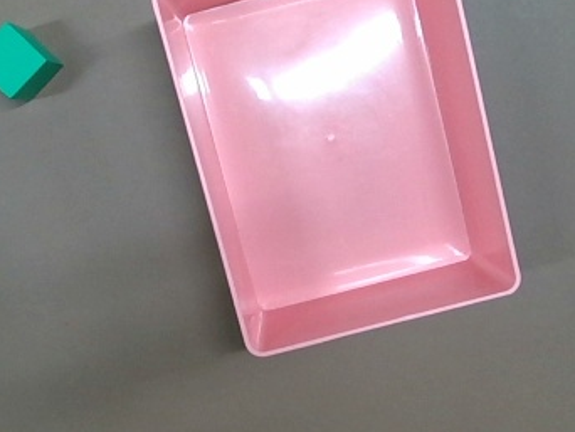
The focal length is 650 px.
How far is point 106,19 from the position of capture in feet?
2.011

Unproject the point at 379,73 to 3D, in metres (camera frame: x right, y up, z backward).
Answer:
(0.088, 0.137, -0.625)

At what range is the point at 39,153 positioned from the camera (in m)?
0.630

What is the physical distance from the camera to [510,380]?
2.211 feet

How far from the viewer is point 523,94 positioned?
2.075 ft

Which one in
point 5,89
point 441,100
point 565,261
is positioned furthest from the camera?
point 565,261

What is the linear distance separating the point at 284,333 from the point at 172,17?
302 millimetres

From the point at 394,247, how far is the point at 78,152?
0.325 metres

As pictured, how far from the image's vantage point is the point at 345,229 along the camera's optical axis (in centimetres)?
64.6

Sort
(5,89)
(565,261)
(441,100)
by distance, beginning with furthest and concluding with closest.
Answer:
(565,261)
(441,100)
(5,89)

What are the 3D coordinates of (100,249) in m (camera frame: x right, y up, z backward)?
(-0.187, -0.033, -0.645)

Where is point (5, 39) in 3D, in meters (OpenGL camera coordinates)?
(-0.249, 0.156, -0.564)

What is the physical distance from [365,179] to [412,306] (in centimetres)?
13.4

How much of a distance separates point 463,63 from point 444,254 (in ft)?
0.651

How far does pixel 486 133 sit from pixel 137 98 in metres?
0.324

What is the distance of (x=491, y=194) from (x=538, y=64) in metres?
0.156

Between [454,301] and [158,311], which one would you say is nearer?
[454,301]

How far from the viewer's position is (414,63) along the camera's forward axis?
0.623 m

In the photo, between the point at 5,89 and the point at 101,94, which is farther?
the point at 101,94

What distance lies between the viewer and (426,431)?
68.0 centimetres

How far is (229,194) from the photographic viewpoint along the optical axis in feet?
2.096

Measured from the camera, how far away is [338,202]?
64.2 cm
